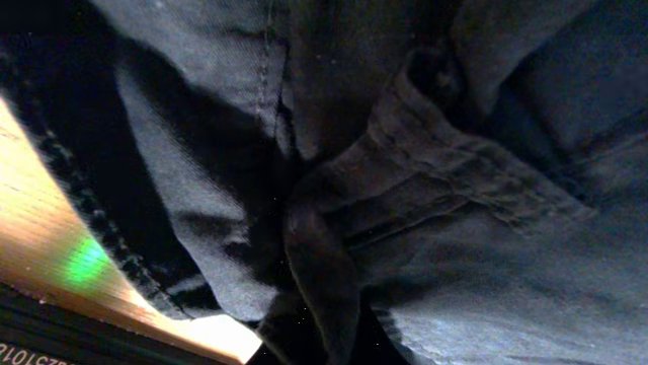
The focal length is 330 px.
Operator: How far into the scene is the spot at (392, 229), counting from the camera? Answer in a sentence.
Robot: The camera sees the spot at (392, 229) at a depth of 7.4 centimetres.
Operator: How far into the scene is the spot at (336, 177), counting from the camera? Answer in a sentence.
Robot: The camera sees the spot at (336, 177) at a depth of 6.8 centimetres.
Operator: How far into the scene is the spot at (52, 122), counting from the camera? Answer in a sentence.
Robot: The camera sees the spot at (52, 122) at a depth of 6.5 centimetres.
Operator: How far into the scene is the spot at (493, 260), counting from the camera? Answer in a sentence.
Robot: The camera sees the spot at (493, 260) at a depth of 7.9 centimetres.
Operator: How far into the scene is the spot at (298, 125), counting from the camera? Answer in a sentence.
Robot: The camera sees the spot at (298, 125) at a depth of 6.5 centimetres.
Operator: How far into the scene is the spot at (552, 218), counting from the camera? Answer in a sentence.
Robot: The camera sees the spot at (552, 218) at a depth of 6.7 centimetres.
